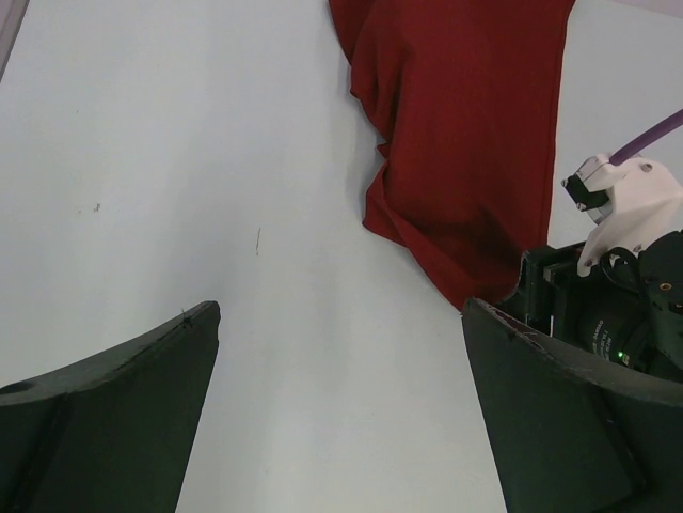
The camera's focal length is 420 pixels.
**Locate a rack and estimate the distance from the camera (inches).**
rack not visible

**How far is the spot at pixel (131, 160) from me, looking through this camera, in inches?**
about 14.1 inches

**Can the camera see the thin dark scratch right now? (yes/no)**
yes

